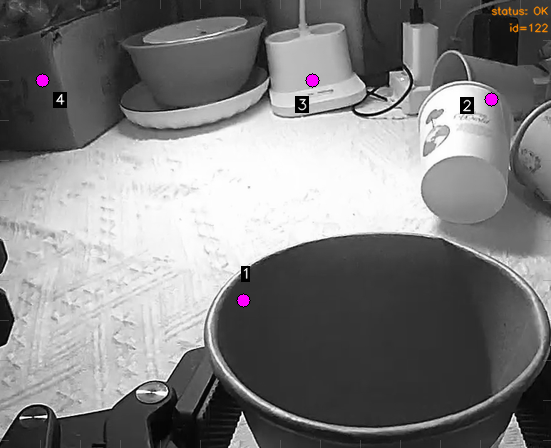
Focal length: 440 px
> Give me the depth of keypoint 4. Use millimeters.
Roughly 396mm.
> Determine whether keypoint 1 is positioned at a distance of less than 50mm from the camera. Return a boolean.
False
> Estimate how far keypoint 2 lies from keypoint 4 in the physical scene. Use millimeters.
Close to 421mm.
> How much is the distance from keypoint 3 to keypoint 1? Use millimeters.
Around 404mm.
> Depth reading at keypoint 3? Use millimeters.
Its depth is about 466mm.
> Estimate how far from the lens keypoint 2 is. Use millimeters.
Looks like 261mm.
